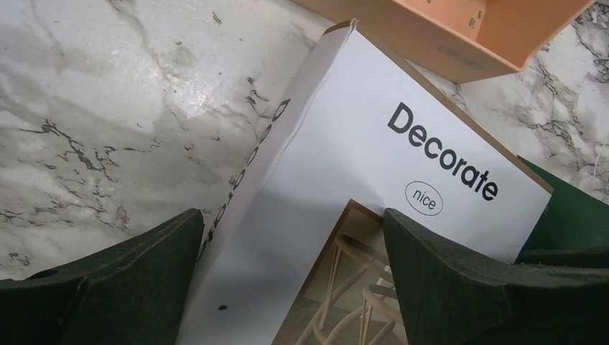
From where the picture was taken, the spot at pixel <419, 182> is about 15.5 cm away.
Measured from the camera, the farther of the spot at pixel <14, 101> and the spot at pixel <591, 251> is the spot at pixel <591, 251>.
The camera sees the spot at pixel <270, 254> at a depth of 13.4 cm.
